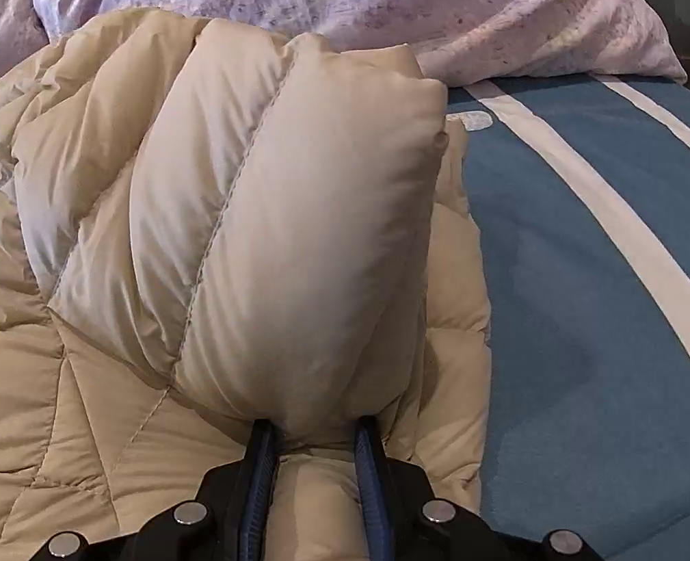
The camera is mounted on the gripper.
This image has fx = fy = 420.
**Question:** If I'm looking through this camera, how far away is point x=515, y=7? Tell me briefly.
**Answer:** 10.0 inches, roughly.

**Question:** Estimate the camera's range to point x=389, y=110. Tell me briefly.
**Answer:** Estimated at 2.8 inches.

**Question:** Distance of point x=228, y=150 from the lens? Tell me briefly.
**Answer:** 3.3 inches or so.

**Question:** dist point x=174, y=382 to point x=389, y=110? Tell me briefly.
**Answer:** About 3.2 inches apart.

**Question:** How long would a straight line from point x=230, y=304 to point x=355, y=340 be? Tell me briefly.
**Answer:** Looks like 1.1 inches.

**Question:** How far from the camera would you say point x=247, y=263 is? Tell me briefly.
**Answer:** Looks like 3.3 inches.

